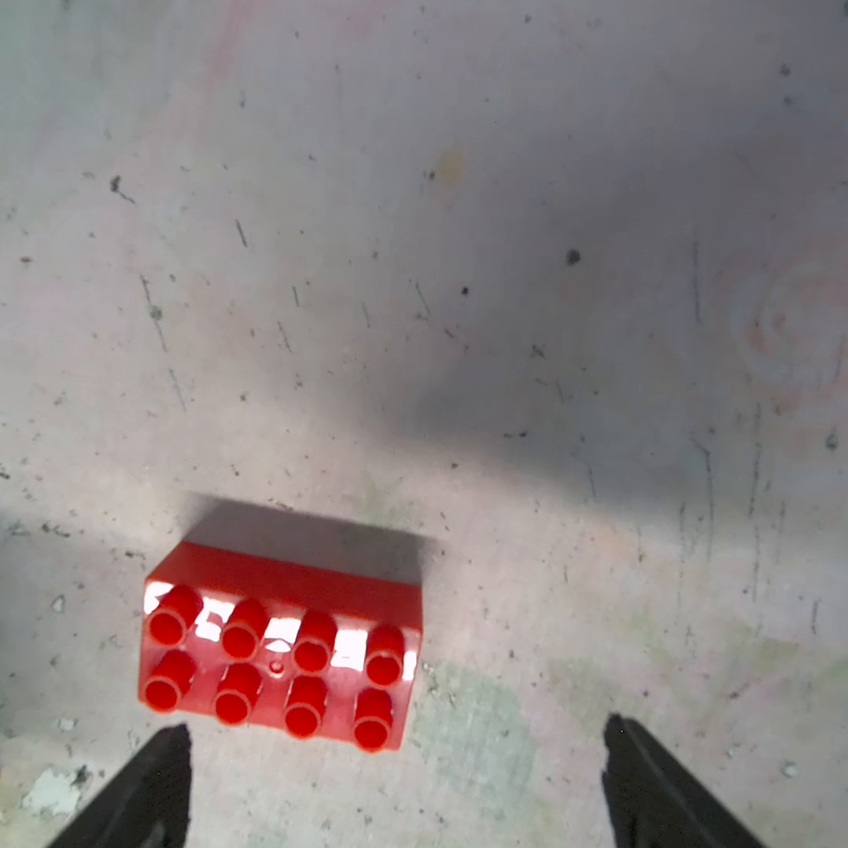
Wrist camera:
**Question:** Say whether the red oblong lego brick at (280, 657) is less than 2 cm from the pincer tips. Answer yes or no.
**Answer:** no

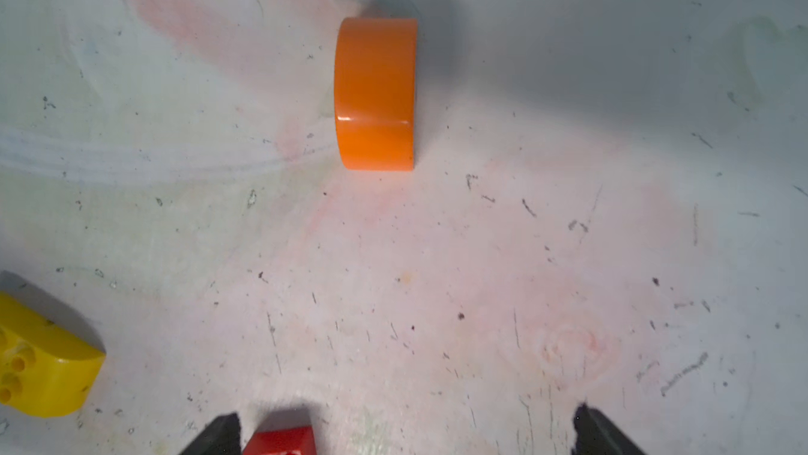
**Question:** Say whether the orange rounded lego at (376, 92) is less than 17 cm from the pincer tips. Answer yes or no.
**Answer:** yes

